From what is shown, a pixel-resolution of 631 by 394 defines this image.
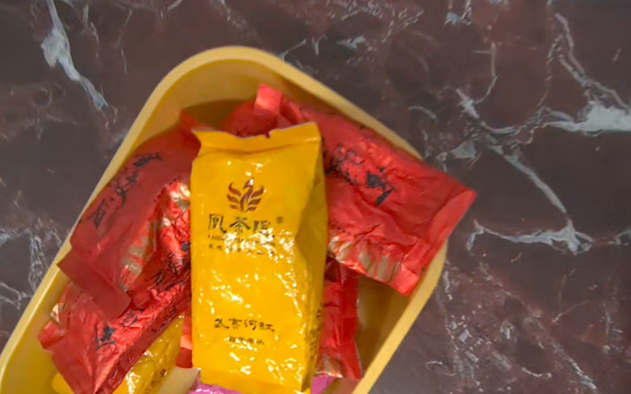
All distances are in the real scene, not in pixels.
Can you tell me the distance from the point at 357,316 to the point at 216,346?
0.250 feet

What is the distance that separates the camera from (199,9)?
29.8cm

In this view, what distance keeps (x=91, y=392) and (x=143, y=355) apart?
1.31 inches

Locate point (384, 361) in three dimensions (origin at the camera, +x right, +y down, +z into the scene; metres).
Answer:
(0.031, 0.071, 0.198)

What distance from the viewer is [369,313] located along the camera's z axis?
0.226m

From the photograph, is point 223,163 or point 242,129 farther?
point 242,129

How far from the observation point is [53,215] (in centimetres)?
29.5

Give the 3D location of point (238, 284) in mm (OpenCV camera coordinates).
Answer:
(-33, 34, 180)

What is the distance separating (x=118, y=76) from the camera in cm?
30.0

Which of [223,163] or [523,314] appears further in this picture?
[523,314]

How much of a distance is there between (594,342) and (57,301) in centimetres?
29.7

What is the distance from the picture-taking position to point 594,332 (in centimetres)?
25.0

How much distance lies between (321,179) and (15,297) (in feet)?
0.818

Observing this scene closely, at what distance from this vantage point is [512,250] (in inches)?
10.21

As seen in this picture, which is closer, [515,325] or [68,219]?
[515,325]

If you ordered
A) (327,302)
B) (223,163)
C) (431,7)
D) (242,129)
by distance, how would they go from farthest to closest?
1. (431,7)
2. (242,129)
3. (327,302)
4. (223,163)

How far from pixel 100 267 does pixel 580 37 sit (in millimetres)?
286

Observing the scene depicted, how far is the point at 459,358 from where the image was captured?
256 millimetres

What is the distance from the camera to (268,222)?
0.173 m

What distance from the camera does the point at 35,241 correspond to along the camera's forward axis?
0.965 ft

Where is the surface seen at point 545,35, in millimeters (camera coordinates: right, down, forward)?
(132, -86, 271)

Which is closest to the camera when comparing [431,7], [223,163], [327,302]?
[223,163]
